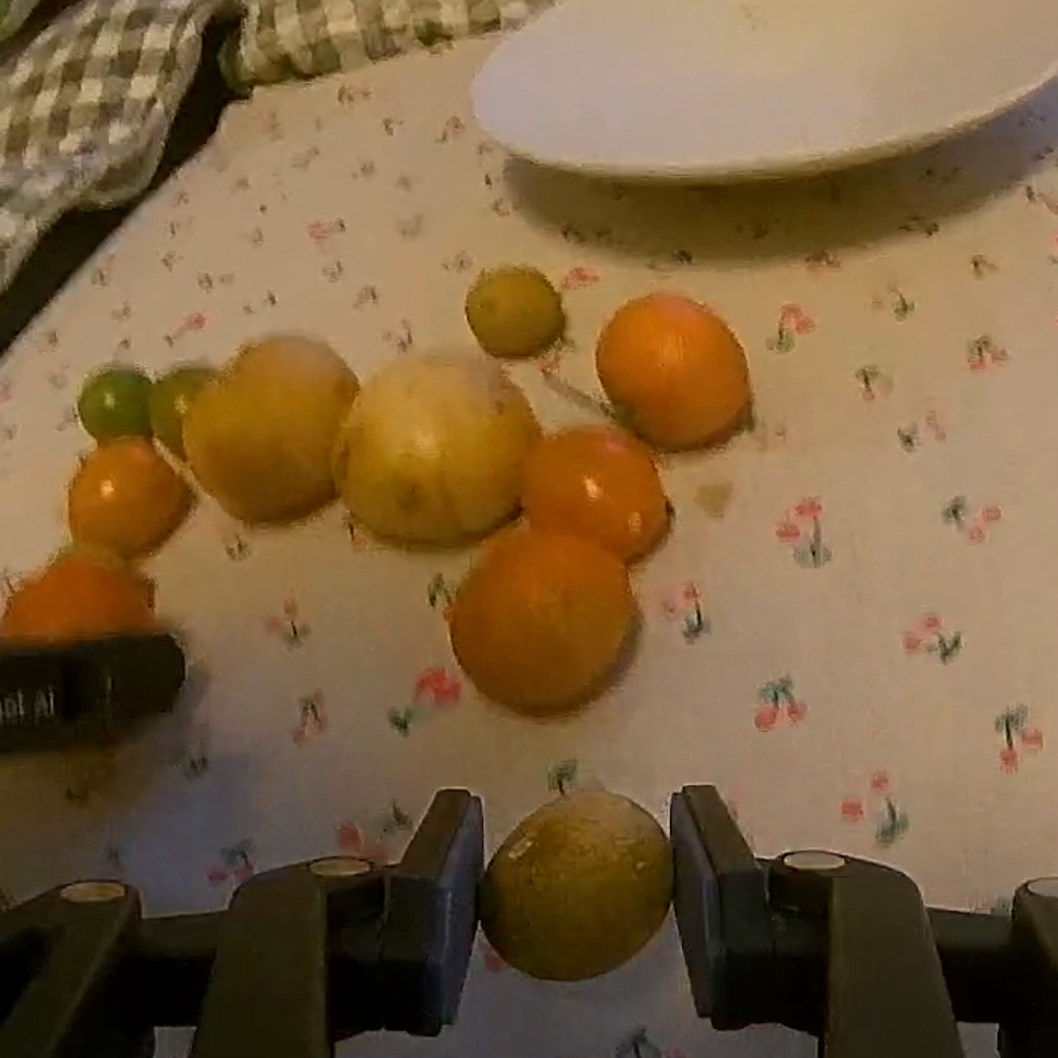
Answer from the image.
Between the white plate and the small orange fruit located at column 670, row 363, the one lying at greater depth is the white plate.
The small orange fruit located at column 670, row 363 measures 0.040 metres across.
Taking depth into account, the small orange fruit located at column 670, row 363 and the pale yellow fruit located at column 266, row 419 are 0.103 metres apart.
